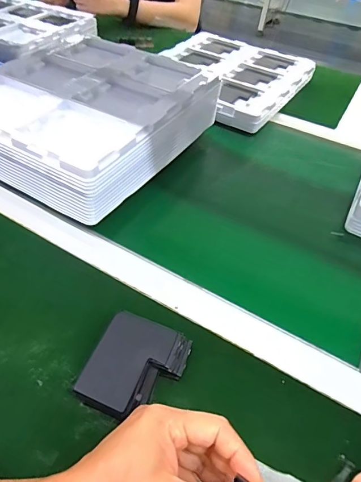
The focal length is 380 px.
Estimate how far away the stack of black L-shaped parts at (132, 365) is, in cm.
33.8
